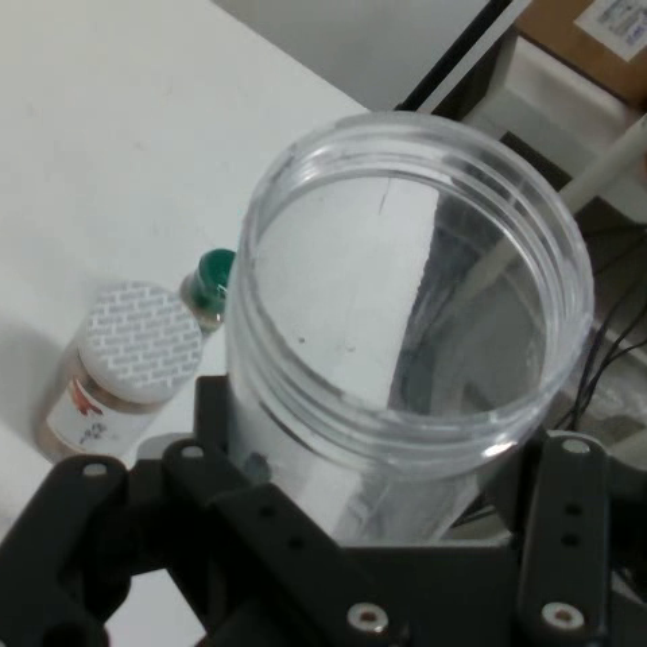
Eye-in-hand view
Would a finger opening of 0.04 m be too small for the white lid?
yes
Express, in the camera's frame, the shift needed to bring the white lid at (142, 340) to the location of the small green-capped spice bottle at (205, 286): left/right, up/down, forward/back. (Unit: meters) A rough figure will do.
right by 0.03 m, up by 0.03 m and forward by 0.06 m
